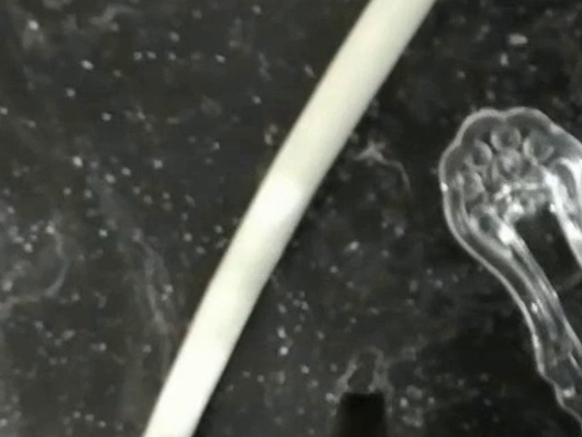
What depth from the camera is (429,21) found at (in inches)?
6.98

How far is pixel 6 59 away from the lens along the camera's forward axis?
7.93 inches

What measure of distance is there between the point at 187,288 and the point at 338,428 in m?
0.067

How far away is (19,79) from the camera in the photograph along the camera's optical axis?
0.201m

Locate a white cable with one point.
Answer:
(281, 197)

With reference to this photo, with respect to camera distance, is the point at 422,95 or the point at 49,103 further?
the point at 49,103

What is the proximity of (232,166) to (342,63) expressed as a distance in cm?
2.9

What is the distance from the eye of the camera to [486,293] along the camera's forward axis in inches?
7.22

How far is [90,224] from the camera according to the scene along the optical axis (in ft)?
0.667

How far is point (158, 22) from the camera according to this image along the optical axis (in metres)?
0.192

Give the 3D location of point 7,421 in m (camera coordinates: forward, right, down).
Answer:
(0.217, -0.058, 0.043)

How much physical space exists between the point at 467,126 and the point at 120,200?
6.9 cm

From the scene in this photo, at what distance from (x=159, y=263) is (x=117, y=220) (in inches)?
0.45

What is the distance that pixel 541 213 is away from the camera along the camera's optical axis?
17.4cm

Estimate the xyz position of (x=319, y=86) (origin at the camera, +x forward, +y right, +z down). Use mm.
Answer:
(184, 6, -24)

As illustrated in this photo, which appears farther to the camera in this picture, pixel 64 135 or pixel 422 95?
pixel 64 135

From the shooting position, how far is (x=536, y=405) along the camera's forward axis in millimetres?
185
